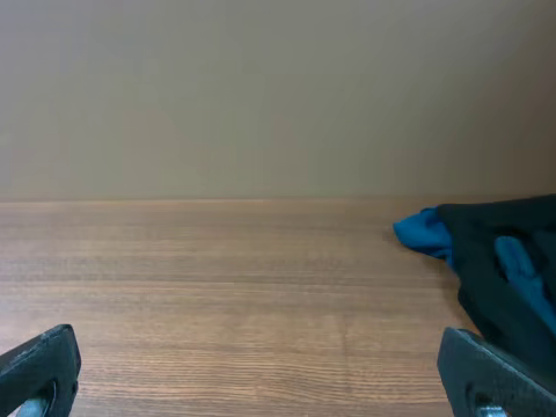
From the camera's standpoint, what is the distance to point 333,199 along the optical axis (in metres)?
0.628

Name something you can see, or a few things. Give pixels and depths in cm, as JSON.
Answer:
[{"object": "plain beige wall", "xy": [247, 94], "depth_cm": 54.7}]

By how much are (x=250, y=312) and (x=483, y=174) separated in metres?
0.452

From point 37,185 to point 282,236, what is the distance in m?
0.432

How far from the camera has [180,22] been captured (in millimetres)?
499

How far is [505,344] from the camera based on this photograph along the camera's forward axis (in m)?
0.321

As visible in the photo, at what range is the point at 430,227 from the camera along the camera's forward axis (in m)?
0.488

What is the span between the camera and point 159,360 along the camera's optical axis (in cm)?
32.8

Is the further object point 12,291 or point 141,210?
point 141,210

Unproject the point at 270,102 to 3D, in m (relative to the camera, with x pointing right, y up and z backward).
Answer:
(-0.011, 0.156, -0.553)

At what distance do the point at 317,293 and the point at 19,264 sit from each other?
1.231 feet

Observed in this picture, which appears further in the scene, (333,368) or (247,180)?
(247,180)

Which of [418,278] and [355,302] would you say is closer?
[355,302]

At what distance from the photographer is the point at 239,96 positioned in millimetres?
549

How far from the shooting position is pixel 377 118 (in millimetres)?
565

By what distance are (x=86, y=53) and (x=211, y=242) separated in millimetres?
321

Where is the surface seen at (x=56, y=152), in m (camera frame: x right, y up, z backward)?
(-0.358, 0.091, -0.593)

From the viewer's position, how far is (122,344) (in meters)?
0.345
